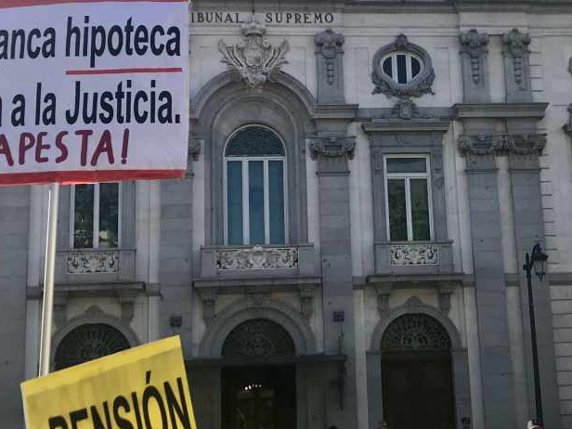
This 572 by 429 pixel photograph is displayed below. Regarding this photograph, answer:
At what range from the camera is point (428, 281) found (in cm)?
2302

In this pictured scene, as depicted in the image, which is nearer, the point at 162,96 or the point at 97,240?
the point at 162,96

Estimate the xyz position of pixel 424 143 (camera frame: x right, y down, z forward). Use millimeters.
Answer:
(3428, -1754, 24065)

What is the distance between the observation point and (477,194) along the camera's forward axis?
2374 centimetres

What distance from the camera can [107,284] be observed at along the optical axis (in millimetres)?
22546

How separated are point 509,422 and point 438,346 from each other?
238 centimetres

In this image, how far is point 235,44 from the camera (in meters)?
24.2

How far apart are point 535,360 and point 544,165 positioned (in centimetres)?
490

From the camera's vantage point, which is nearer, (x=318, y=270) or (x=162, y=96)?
(x=162, y=96)

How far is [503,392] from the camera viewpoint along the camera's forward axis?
2270 centimetres

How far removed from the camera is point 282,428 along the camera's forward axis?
23.2 m

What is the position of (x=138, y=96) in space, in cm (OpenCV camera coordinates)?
(-86, -70, 586)

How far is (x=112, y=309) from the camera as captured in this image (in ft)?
75.1

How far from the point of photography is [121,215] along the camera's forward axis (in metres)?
23.4

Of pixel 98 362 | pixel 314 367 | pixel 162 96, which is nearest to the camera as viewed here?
pixel 98 362

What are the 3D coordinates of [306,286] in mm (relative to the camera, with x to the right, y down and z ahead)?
(503, 1659, 22965)

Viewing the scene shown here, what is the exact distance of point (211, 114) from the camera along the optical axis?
23880 mm

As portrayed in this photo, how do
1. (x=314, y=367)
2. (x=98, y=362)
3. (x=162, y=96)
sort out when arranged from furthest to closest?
(x=314, y=367) > (x=162, y=96) > (x=98, y=362)

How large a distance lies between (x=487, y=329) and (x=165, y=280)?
755 centimetres

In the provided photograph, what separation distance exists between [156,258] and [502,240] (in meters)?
8.23

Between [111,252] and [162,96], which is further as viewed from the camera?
[111,252]

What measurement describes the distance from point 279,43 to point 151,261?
6.17m

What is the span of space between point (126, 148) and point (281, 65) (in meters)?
18.6
